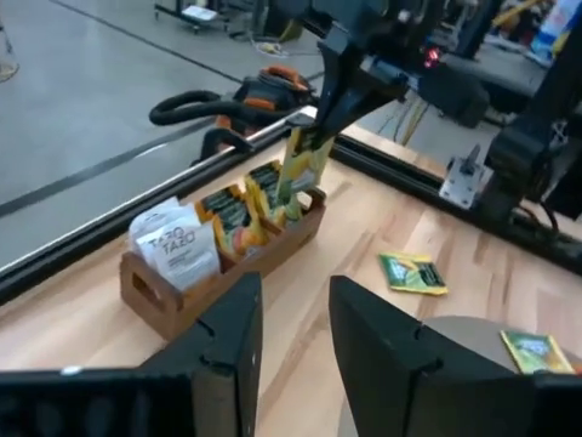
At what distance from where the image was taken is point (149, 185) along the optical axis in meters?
1.961

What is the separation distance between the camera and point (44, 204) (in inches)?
66.22

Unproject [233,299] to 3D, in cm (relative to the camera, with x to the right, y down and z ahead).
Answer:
(-1.3, 1.8, 8.8)

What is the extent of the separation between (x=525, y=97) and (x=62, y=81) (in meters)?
2.866

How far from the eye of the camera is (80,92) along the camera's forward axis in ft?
8.504

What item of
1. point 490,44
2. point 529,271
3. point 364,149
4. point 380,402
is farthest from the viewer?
point 490,44

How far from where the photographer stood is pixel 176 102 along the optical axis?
1.991 m

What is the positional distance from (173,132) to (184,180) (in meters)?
2.069

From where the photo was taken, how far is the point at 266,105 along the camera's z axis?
1.690 meters

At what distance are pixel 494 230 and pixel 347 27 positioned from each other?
44.8cm

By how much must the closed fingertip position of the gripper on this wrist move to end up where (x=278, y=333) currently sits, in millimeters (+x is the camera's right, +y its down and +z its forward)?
(-16, 92, 275)

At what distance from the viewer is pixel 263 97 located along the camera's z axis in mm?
1705

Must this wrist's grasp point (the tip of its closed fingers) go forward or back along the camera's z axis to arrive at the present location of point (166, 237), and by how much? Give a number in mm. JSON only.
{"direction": "forward", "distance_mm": 230}

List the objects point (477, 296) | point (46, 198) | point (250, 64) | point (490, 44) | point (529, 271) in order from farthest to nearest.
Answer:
point (250, 64), point (46, 198), point (490, 44), point (529, 271), point (477, 296)

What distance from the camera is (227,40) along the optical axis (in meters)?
4.166

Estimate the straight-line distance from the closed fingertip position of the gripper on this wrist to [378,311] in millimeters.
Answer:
30

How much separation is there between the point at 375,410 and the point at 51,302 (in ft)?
1.192

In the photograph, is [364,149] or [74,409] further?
[364,149]

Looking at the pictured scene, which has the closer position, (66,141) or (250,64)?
(66,141)

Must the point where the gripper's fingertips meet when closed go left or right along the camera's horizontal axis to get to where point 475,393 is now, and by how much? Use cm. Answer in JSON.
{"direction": "right", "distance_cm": 1.9}

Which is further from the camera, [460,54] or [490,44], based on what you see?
[490,44]

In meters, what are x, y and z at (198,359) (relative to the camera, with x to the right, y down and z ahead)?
(-0.015, 0.022, 0.061)

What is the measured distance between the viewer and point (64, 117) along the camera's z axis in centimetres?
230.4

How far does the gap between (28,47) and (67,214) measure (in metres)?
2.154

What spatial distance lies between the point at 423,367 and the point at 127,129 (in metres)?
2.586

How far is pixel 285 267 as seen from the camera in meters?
0.460

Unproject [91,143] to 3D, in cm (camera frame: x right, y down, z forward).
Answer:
(-113.4, -42.4, 215.4)
